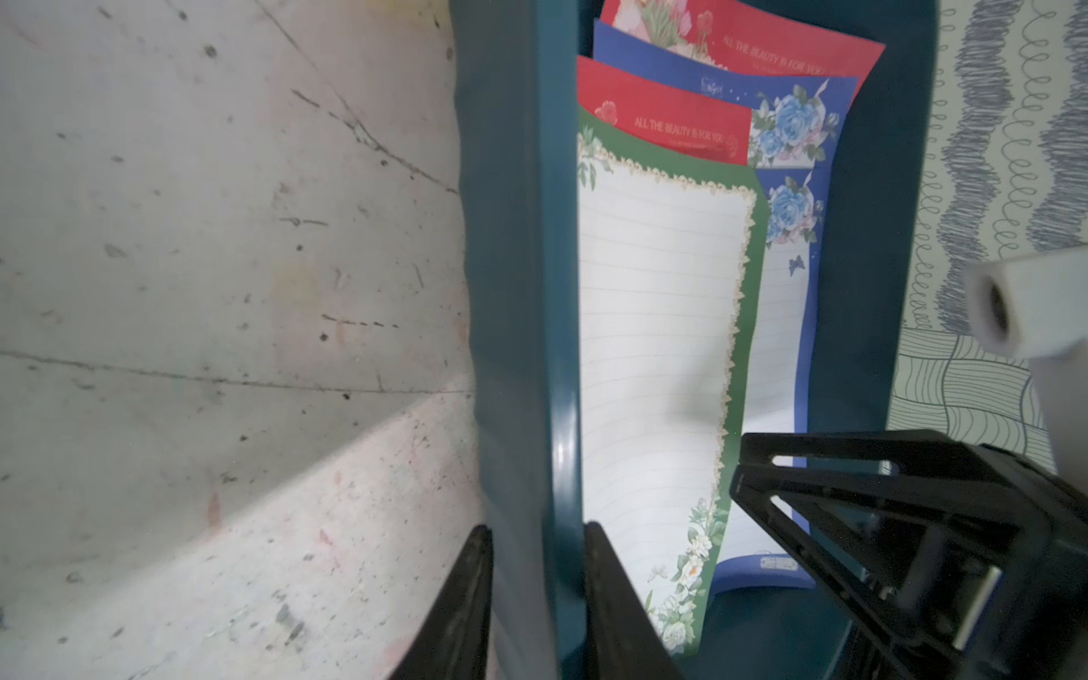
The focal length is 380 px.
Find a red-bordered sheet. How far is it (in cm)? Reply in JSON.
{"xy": [700, 126], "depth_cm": 17.8}
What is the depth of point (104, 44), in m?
0.078
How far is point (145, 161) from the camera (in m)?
0.083
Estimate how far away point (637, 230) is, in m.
0.159
